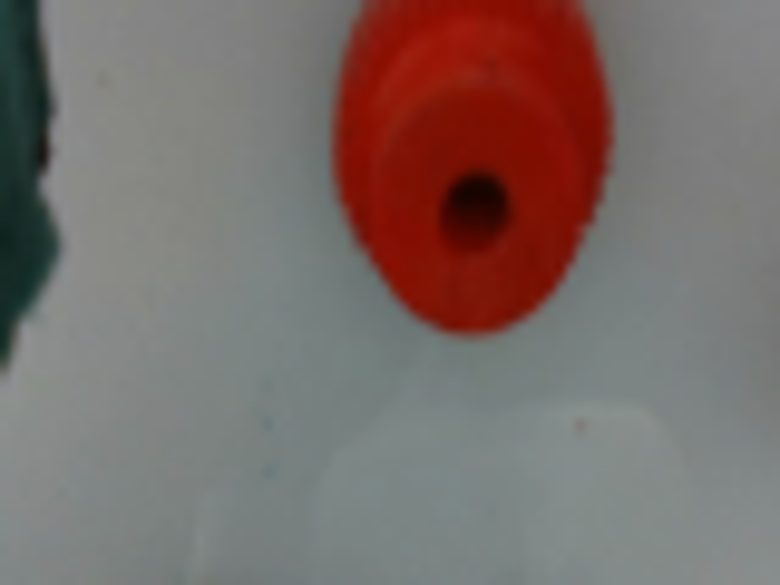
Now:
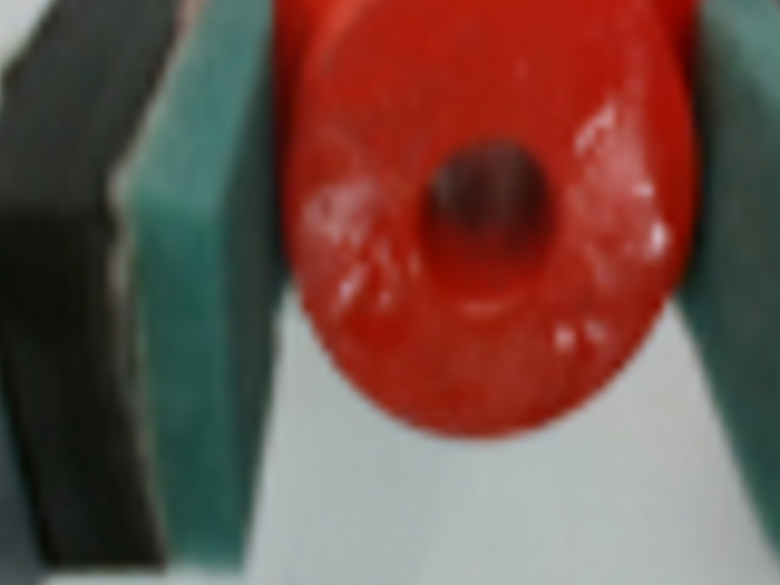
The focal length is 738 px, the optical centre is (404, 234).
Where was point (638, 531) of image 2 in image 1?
out of view
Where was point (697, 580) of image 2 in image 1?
out of view
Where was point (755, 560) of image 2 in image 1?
out of view
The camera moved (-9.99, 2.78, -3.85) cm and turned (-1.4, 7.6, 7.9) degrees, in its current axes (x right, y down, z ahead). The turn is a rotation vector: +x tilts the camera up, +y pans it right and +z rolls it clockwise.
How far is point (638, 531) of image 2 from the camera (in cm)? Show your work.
In image 1: out of view, so can't triangulate
Depth by eye ≈ 32.2 cm
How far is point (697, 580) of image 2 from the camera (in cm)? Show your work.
In image 1: out of view, so can't triangulate
Depth by eye ≈ 33.5 cm
